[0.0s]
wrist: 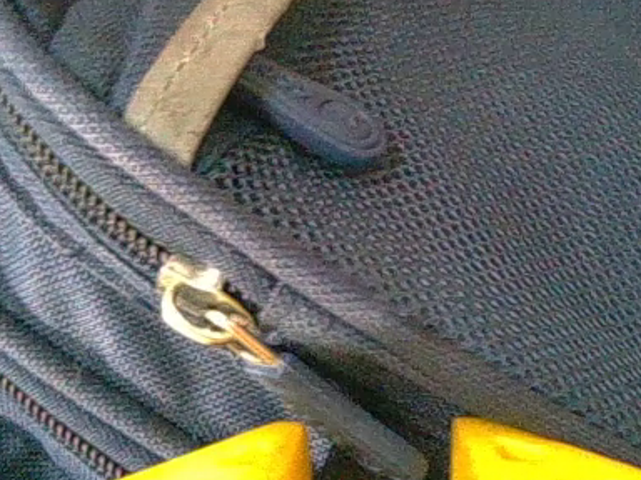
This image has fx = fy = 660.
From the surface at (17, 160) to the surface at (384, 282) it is five centimetres.
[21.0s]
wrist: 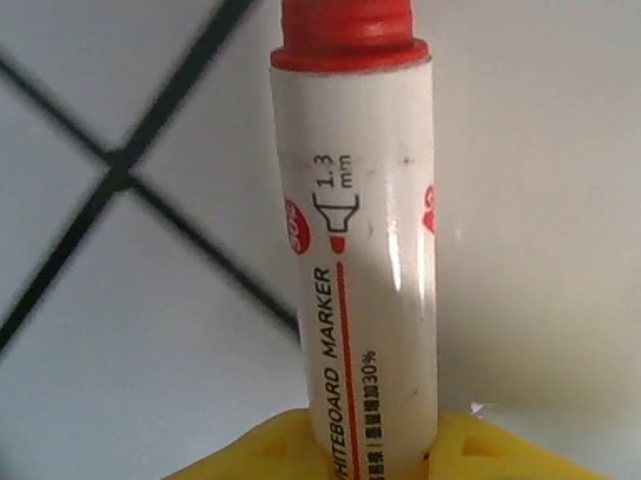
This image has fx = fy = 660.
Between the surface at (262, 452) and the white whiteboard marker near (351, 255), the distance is three centimetres.
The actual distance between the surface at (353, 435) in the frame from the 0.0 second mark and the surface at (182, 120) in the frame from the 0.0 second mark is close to five centimetres.
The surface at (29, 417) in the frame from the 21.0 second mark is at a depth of thirteen centimetres.
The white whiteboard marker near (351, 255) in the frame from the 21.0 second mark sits seven centimetres from the camera.
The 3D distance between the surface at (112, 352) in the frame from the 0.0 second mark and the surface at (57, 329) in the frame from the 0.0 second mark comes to one centimetre.
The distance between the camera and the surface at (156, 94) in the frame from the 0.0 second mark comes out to nine centimetres.
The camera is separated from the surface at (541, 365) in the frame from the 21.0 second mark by nine centimetres.
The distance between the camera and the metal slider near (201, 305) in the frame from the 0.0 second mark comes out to nine centimetres.
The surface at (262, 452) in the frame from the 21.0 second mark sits eight centimetres from the camera.
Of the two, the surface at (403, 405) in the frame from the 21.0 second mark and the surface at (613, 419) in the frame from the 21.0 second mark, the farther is the surface at (613, 419) in the frame from the 21.0 second mark.
